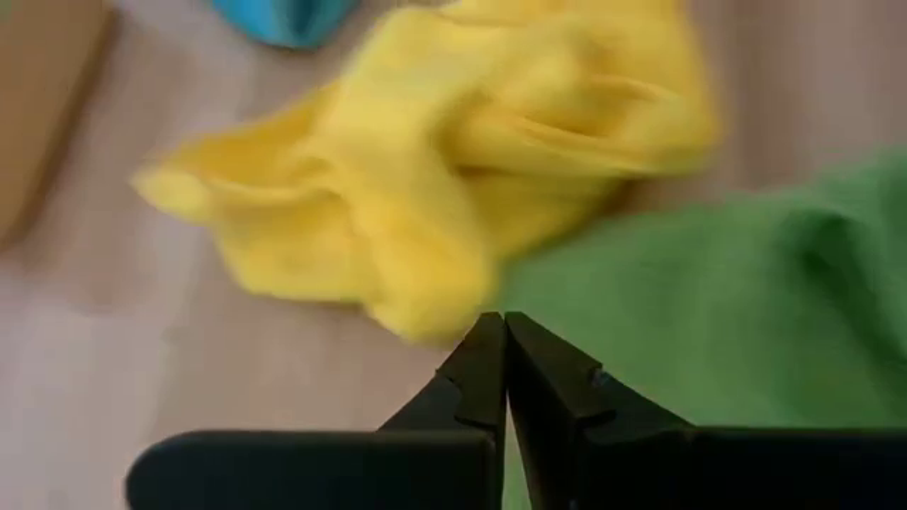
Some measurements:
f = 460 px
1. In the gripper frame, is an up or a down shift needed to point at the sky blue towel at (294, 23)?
up
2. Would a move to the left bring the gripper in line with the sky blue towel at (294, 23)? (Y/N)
Y
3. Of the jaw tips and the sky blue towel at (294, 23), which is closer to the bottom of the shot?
the jaw tips
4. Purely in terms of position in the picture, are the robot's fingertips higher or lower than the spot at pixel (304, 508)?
higher
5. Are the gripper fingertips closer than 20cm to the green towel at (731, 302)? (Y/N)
Y
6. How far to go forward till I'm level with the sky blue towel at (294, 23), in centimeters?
16.8cm
